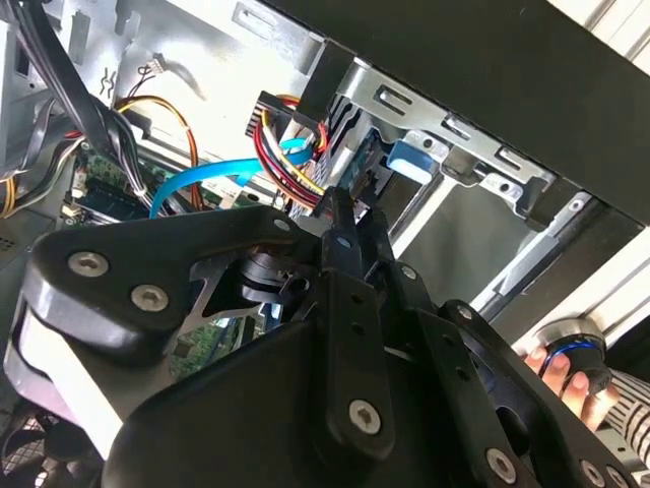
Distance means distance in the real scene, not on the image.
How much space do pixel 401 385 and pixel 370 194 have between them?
0.303 ft

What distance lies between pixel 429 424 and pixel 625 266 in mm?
396

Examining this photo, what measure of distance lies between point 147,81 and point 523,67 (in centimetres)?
25.3

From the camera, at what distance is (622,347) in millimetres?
683

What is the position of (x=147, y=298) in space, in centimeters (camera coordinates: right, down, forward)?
(-3.0, 1.0, 7.0)

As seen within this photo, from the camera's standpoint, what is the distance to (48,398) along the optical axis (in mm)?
74

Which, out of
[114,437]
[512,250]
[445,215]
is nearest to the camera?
[114,437]

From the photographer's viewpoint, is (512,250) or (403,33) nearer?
(403,33)

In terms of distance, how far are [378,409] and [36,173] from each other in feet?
1.136

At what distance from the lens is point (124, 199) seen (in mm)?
308

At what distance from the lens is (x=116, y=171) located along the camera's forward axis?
304mm

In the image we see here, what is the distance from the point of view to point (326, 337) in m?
0.077

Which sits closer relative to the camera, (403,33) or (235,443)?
(235,443)

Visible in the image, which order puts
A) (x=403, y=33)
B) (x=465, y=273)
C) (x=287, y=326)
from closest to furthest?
(x=287, y=326) → (x=403, y=33) → (x=465, y=273)

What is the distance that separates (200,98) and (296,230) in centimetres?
21.6

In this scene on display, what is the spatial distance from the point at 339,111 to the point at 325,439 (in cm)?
18.2

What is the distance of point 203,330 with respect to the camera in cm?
39.8

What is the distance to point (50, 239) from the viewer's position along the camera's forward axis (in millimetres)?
70

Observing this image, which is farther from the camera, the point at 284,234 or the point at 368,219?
the point at 368,219

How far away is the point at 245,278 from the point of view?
10.7cm

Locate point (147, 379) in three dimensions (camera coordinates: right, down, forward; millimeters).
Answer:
(-29, 23, 66)

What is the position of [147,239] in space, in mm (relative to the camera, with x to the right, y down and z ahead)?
(-36, -1, 82)

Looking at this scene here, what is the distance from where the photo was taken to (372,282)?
12.8 cm
